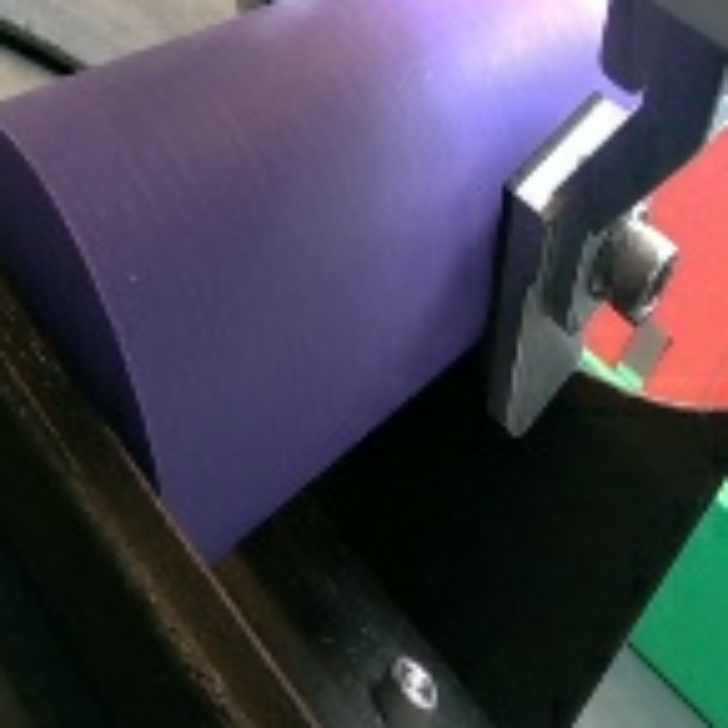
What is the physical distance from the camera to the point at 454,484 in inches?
6.29

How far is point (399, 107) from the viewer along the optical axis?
0.107 meters

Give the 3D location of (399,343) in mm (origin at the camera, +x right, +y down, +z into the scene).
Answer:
(5, -2, 108)

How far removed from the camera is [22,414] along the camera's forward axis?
7.6cm

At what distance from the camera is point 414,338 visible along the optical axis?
4.34 inches

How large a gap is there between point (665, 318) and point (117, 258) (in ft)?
1.071

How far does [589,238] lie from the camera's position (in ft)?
0.356

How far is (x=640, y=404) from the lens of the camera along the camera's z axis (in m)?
0.143

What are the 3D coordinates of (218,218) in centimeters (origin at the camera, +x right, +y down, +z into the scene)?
(-1.7, -1.2, 9.1)

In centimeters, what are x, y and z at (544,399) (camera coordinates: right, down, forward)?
(3.0, 0.5, 13.1)

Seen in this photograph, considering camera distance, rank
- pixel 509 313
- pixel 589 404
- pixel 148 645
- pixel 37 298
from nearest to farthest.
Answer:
1. pixel 148 645
2. pixel 37 298
3. pixel 509 313
4. pixel 589 404

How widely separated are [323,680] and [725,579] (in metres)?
0.187

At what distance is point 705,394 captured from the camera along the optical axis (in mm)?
359

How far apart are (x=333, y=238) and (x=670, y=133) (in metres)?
0.042

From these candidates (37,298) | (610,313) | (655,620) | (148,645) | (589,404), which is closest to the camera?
(148,645)

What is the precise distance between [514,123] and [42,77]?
0.865 ft

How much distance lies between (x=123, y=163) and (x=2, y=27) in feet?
0.884

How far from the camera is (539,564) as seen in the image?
15.1 centimetres

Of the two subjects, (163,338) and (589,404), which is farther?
(589,404)

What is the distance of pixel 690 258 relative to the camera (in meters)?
0.359

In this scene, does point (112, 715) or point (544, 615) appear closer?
point (112, 715)

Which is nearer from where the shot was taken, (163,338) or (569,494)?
(163,338)

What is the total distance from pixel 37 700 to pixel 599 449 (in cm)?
10.0
